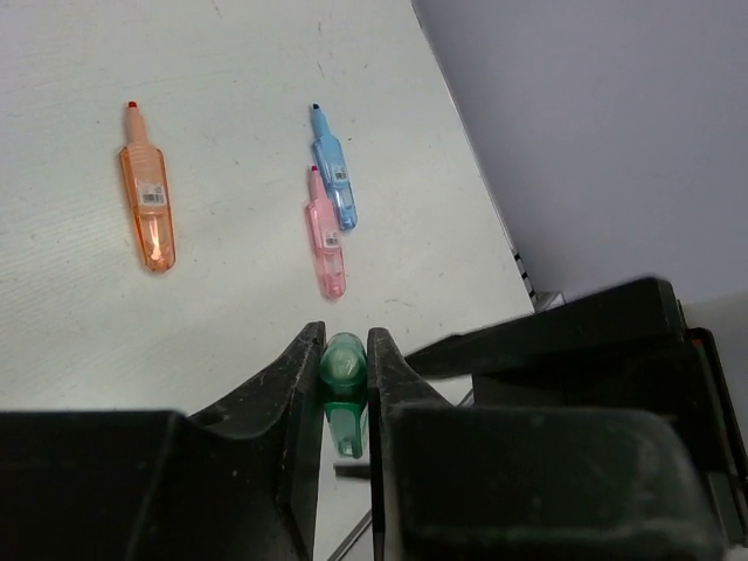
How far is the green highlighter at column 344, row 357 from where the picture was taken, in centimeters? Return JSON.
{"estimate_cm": 11.9}
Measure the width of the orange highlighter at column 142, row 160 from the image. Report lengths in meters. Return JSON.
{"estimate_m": 0.025}
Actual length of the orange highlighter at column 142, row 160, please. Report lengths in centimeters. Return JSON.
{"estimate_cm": 11.8}
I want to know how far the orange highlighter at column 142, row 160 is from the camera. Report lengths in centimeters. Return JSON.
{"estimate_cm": 30.2}
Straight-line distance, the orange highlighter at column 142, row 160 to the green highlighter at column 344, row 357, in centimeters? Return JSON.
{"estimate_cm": 25.3}
